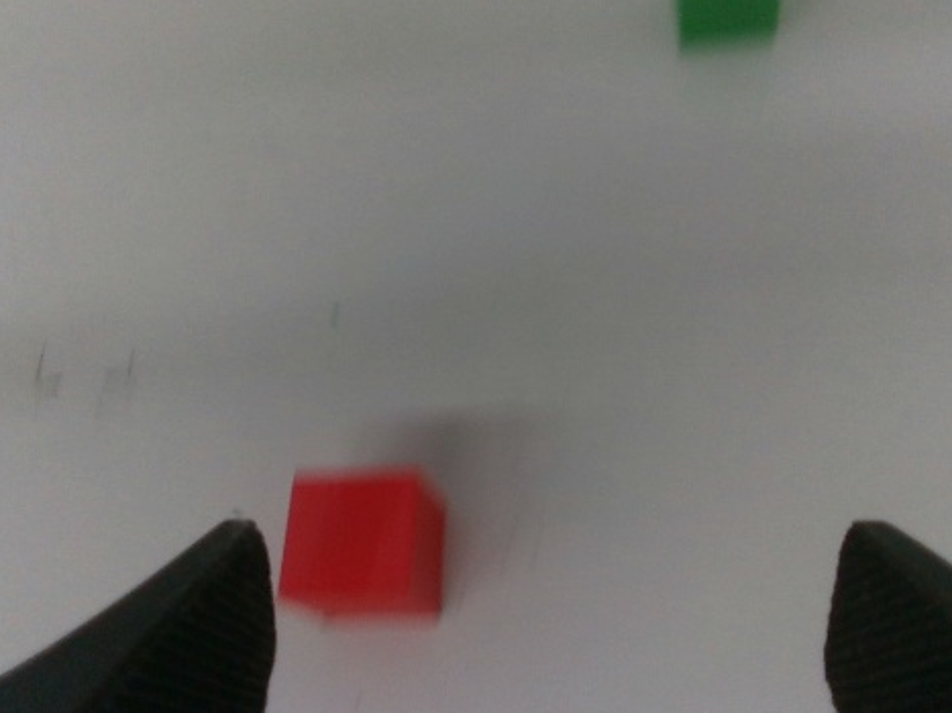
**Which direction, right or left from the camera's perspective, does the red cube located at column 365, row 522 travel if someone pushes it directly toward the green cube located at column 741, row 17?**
Right

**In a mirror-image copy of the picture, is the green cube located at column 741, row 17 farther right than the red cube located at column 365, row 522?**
No

